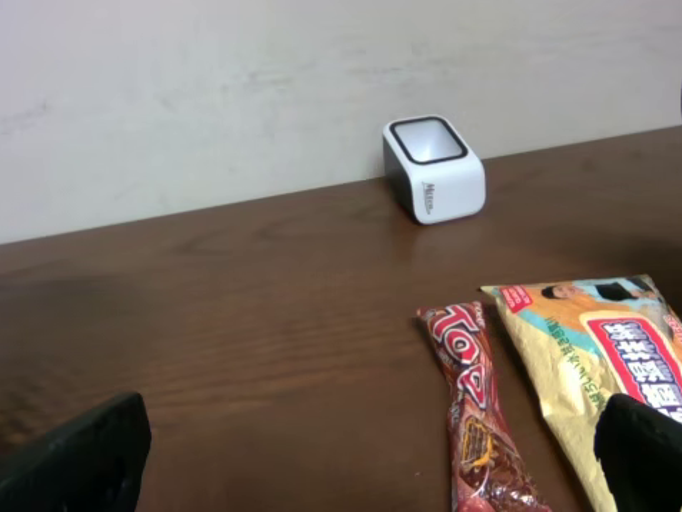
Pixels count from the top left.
How far to the side of the end effector does the white barcode scanner lie? Reply in plain English. Maybe 2.7 inches right.
With 9 inches more along my pointing direction, would I still be short of the white barcode scanner? Yes or no? yes
